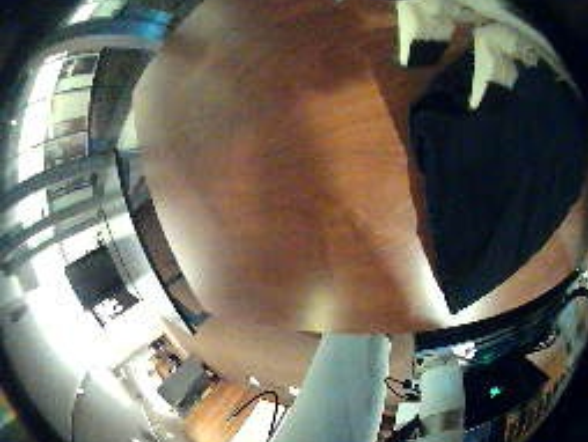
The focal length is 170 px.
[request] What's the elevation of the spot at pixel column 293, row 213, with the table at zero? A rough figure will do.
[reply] 0 millimetres
